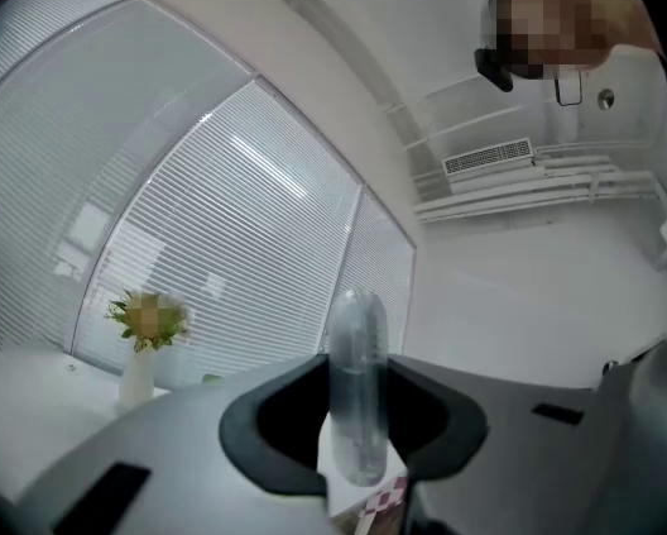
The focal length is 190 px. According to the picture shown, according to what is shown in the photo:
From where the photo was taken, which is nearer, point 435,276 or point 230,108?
point 230,108

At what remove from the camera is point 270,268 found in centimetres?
85.8

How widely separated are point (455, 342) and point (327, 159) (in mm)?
1946

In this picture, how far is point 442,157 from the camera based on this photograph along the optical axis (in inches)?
70.66

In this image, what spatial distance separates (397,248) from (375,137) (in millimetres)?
1061

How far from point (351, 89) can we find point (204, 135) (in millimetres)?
1402

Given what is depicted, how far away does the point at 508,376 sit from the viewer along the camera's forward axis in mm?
1172

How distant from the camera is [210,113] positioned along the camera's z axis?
0.628m

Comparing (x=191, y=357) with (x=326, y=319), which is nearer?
(x=191, y=357)

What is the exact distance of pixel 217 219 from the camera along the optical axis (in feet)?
2.280

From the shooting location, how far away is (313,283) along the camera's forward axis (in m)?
1.033

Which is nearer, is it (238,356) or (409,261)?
(238,356)

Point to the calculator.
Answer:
[356, 376]

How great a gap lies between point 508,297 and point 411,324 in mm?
1025

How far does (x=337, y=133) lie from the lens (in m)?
1.165

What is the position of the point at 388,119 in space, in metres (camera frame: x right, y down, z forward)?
(0.582, -1.637, 1.731)

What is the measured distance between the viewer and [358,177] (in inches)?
52.69

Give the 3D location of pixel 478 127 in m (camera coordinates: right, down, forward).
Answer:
(1.424, -1.417, 1.338)
